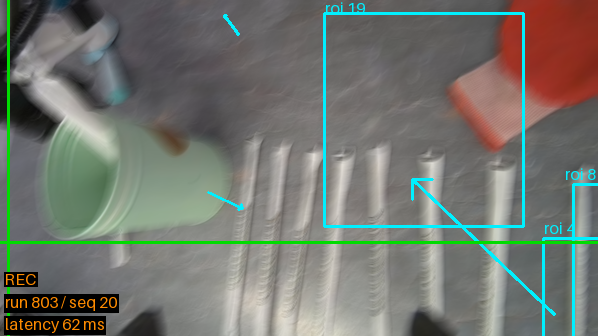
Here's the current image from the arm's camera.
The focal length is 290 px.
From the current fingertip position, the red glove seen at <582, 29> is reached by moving 24cm to the right, 7cm up and 19cm forward.
